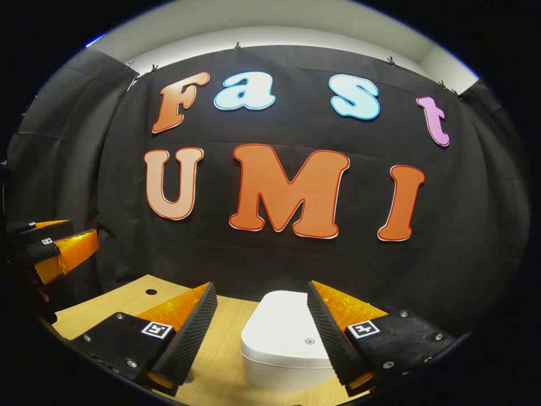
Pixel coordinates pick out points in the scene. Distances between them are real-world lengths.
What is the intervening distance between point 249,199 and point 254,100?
380 millimetres

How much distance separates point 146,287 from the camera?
591mm

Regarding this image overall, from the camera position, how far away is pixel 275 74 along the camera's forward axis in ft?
1.59

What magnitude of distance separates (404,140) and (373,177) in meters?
0.21

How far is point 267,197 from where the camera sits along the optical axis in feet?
1.78

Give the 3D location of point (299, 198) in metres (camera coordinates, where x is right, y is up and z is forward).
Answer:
(0.086, 0.016, 0.530)

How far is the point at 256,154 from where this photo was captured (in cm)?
52.8

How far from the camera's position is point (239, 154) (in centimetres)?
53.5

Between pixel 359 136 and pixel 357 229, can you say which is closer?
pixel 359 136

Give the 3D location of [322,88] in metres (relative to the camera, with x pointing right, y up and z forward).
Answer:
(0.181, 0.436, 0.471)

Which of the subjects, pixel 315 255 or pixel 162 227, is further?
pixel 162 227

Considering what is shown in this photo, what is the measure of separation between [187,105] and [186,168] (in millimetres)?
297

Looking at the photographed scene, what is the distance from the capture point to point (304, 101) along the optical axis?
0.49 m

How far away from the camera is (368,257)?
53.9 centimetres

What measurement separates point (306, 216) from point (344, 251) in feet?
0.64

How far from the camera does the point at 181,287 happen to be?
68.0 cm
